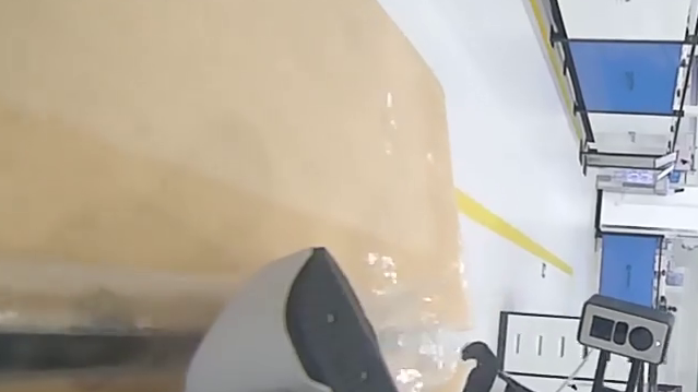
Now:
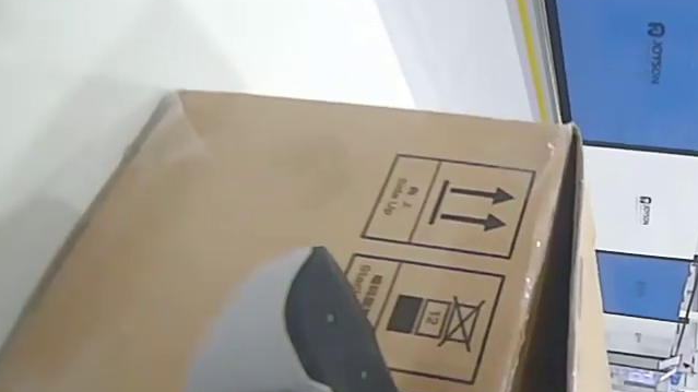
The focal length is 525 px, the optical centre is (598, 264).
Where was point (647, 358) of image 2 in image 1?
[643, 157]
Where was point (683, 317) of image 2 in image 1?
[677, 109]
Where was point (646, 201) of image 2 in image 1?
out of view
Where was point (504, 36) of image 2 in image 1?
out of view
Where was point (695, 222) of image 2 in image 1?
out of view
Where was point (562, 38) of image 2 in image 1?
out of view
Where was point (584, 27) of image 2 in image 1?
out of view
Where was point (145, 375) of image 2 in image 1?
out of view
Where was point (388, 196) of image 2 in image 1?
out of view
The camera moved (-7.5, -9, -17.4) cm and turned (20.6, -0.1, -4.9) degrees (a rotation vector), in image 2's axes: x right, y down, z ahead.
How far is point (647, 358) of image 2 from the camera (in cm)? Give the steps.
Match in image 1: (643, 157)
Lens distortion: small
Corrected for the turn = (643, 157) rotated by (-20.6, 0.1, 4.9) degrees = (644, 352)
Shift in y = 352 - 358 = -6 px, too small to triangulate
Depth by eye ~ 592.7 cm
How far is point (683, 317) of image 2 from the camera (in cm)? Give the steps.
Match in image 1: (677, 109)
Lens distortion: small
Corrected for the turn = (677, 109) rotated by (-20.6, 0.1, 4.9) degrees = (680, 309)
Shift in y = 309 - 317 = -8 px, too small to triangulate
Depth by eye ~ 496.1 cm
